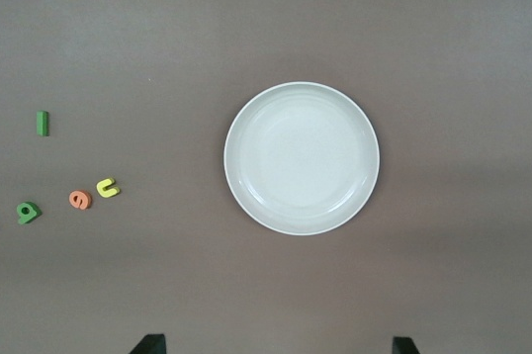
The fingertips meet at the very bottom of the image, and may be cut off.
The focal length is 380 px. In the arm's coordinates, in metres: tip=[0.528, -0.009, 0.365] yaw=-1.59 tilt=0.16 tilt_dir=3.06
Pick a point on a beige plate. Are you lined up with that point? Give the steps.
Beige plate: pixel (303, 158)
Where the gripper would land: (299, 176)
Gap right in the picture ~ 0.005 m
Gap up in the picture ~ 0.023 m
Picture right, in the arm's axes = (cos(yaw), sin(yaw)) = (cos(-1.59), sin(-1.59)) = (-0.019, -1.000)
Picture up, in the arm's axes = (-sin(yaw), cos(yaw)) = (1.000, -0.019)
Move = gap right * picture right + gap up * picture up = 0.005 * (-0.019, -1.000) + 0.023 * (1.000, -0.019) = (0.023, -0.005) m
New position = tip + move = (0.528, -0.009) + (0.023, -0.005) = (0.551, -0.014) m
Distance to move = sqrt(0.023**2 + (-0.005)**2) = 0.024 m
Lined up (within 0.02 m)? 0.024 >= 0.02, so no
